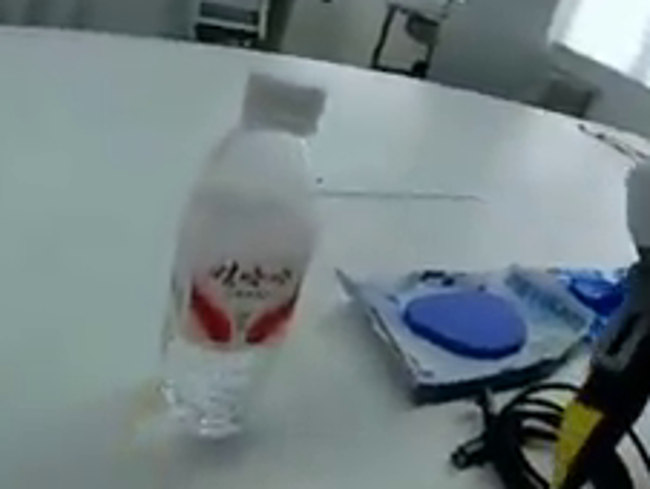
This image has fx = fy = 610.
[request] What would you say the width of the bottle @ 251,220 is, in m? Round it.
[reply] 0.05 m
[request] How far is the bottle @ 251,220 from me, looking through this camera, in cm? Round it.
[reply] 23 cm
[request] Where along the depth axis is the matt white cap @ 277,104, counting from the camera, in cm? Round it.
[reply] 22 cm
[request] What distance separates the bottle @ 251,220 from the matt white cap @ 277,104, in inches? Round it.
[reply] 2 in
